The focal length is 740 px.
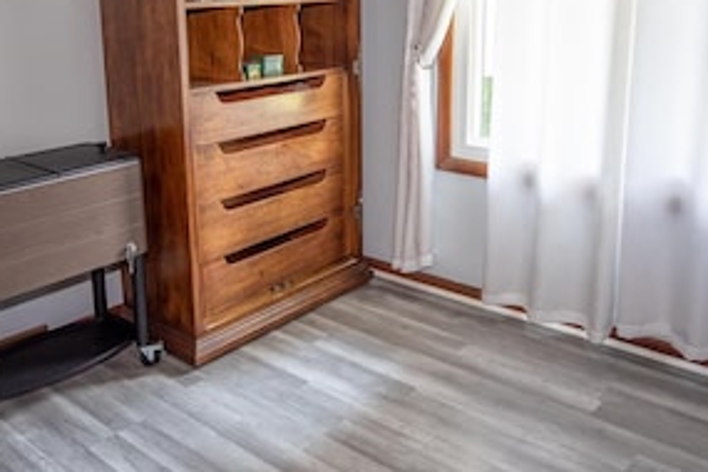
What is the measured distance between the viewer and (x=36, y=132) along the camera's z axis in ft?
8.56

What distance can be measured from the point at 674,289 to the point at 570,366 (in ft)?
1.47

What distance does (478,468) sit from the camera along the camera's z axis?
7.27ft

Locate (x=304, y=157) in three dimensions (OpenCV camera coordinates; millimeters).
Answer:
(-204, -325, 2990)

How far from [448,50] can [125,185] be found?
139cm

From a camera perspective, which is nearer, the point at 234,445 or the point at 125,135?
the point at 234,445

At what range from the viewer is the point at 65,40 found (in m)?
2.60

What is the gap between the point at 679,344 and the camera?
2.63 m

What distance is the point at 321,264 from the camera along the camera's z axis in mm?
3238

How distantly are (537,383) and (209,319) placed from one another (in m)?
1.17

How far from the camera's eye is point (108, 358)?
8.83 ft

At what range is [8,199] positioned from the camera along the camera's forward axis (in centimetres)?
218

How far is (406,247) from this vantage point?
10.3 feet

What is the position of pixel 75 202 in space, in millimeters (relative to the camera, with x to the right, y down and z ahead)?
(-887, -114, 2357)

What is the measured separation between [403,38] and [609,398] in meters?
1.59

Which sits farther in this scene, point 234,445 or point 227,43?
point 227,43

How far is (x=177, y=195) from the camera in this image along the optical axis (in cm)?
258

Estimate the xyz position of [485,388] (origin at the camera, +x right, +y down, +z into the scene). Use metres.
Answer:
(0.44, 0.50, 2.60)

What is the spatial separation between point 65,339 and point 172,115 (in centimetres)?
92

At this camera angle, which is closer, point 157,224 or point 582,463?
point 582,463

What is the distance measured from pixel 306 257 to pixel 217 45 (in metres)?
0.95
